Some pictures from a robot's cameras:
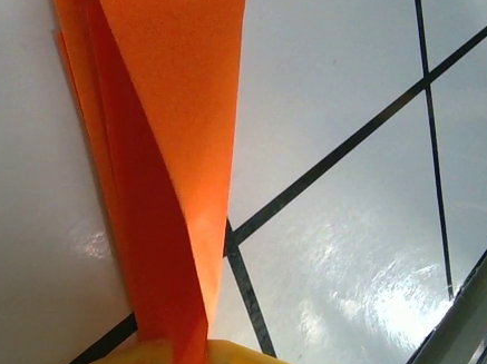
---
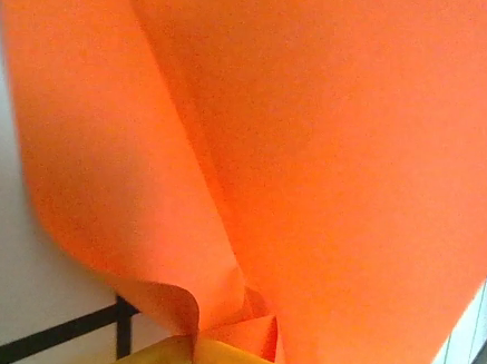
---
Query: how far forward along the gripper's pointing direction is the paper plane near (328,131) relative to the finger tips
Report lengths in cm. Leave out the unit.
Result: 2.0
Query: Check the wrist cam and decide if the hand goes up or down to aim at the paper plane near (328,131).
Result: up
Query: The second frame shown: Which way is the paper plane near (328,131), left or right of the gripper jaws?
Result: right
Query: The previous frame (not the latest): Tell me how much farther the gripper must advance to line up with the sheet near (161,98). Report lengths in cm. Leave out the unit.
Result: 0.9
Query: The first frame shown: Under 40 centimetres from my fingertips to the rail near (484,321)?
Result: yep
